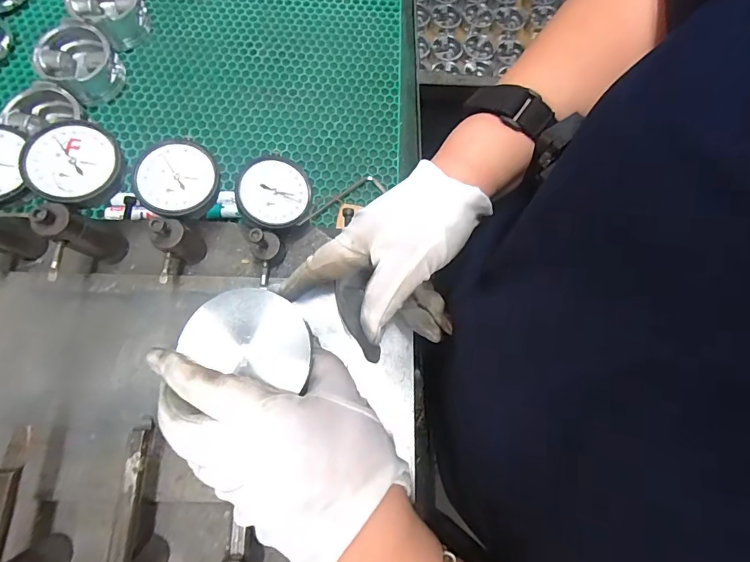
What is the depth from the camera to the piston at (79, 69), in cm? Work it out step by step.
Edges: (42, 36), (123, 88)
Physical span parallel to the image plane ≈ 10.9 cm
Span in the image = √((123 − 42)² + (88 − 36)²) = 96 px
Focal length ≈ 430 px
Distance from the camera = focal length × physical span / span in the image = 430 × 10.9 / 96 = 48.8 cm
